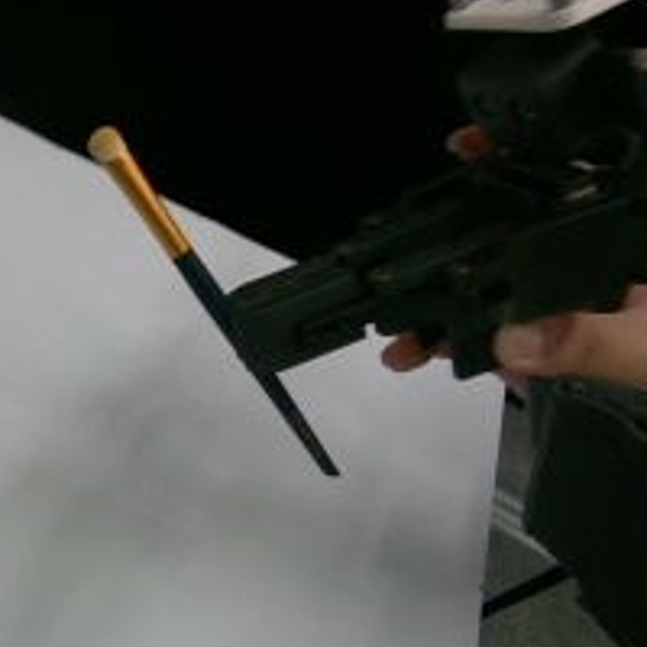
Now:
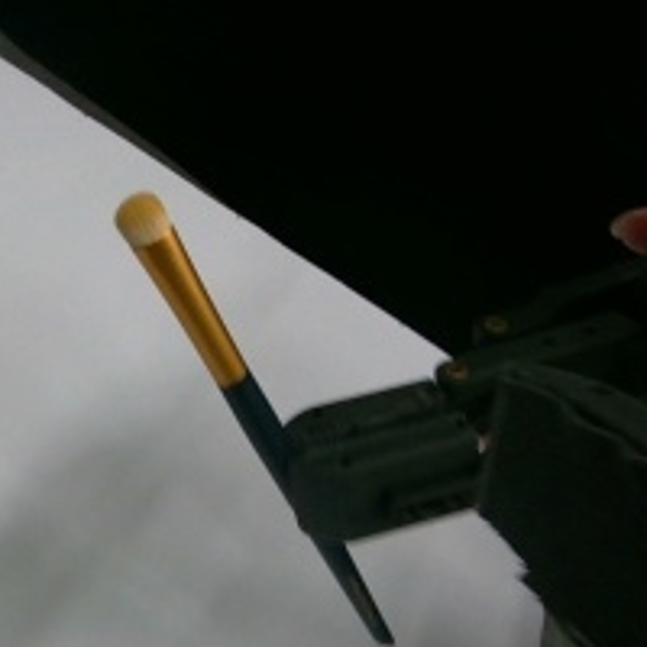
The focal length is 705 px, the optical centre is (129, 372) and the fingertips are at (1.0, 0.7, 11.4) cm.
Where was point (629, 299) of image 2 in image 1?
[461, 187]
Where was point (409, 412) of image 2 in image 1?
[310, 273]
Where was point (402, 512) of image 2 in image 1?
[310, 335]
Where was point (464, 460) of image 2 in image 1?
[349, 295]
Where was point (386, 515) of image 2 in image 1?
[301, 342]
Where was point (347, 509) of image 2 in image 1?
[274, 342]
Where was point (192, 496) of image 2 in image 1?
[185, 425]
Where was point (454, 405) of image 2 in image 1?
[343, 265]
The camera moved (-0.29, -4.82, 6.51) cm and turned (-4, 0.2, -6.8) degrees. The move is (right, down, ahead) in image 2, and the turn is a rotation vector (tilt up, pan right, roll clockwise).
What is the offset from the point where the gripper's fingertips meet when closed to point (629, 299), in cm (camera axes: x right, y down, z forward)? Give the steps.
Match in image 1: (461, 187)
Lens distortion: small
With the camera's turn undone = (461, 187) rotated by (4, -0.2, 6.8) degrees = (487, 175)
Parallax in x = 487 - 629 = -142 px
Pixels from centre = 487 - 129 = 358 px
Depth = (focal length · move right - pixels from centre · move ahead) / parallax = (705 · (-0.29) - 358 · 6.51) / (-142) = (-204.45 - 2330.58) / (-142) = -2535.03 / (-142) = 17.9 cm
Right of the camera ≈ 12.9 cm
Down from the camera ≈ -1.9 cm
Offset = (right, down, depth) - fingertips = (12.9, -1.9, 17.9) - (1.0, 0.7, 11.4) = (11.9, -2.6, 6.5) cm
Would the fingertips close on that exact spot? no
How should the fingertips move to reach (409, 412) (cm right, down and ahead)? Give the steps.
Match in image 1: (310, 273)
Lens distortion: small
With the camera's turn undone = (310, 273) rotated by (4, -0.2, 6.8) degrees = (323, 245)
Parallax in y = 245 - 412 = -167 px
Pixels from centre = 245 - 372 = -127 px
Depth = (focal length · move down - pixels from centre · move ahead) / parallax = (705 · (-4.82) - (-127) · 6.51) / (-167) = (-3398.1 - (-826.77)) / (-167) = -2571.33 / (-167) = 15.4 cm
Right of the camera = (x - centre x) · depth / focal length = (409 - 129) · 15.4 / 705 = 6.1 cm
Down from the camera = (y - centre y) · depth / focal length = (412 - 372) · 15.4 / 705 = 0.9 cm
Offset = (right, down, depth) - fingertips = (6.1, 0.9, 15.4) - (1.0, 0.7, 11.4) = (5.1, 0.2, 4.0) cm
Would the fingertips close on that exact spot? no
